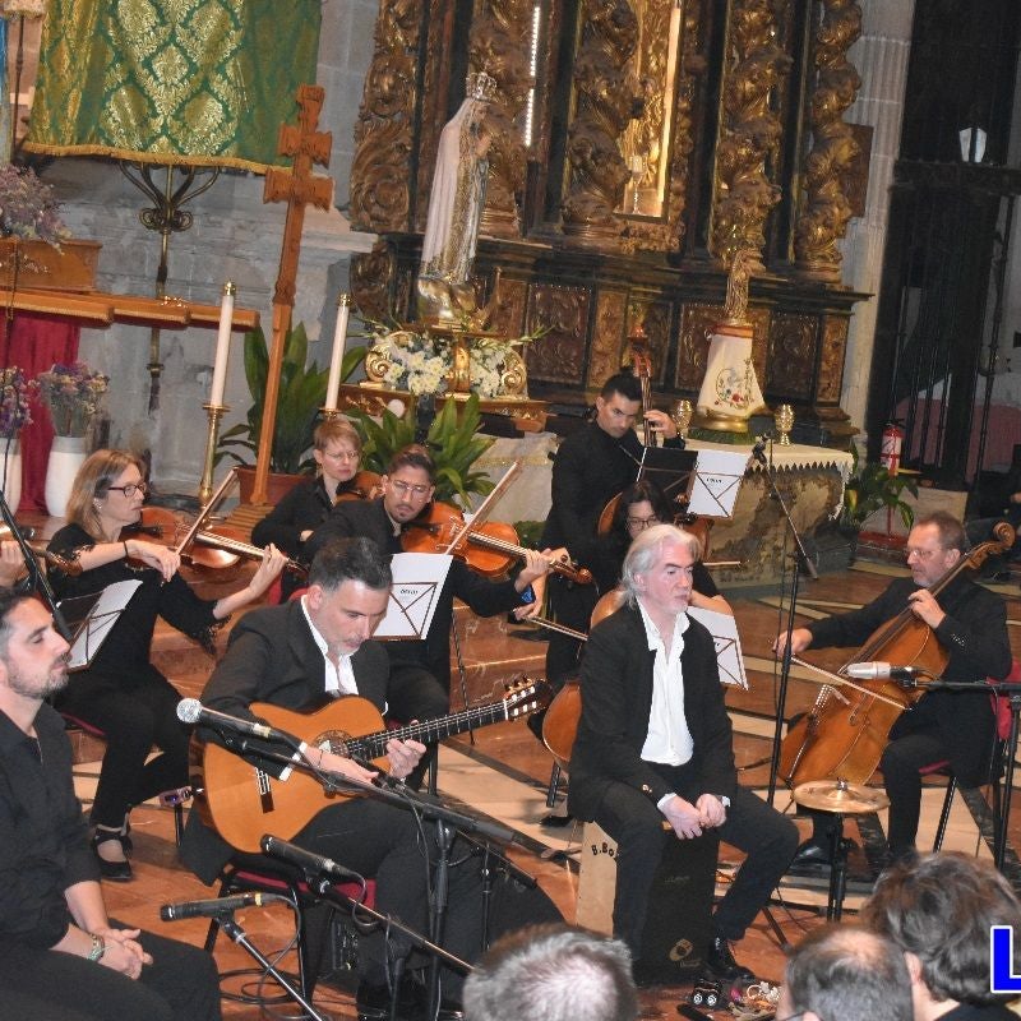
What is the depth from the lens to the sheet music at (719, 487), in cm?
798.4
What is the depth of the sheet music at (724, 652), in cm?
606.6
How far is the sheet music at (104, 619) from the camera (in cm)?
555.9
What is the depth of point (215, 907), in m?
4.051
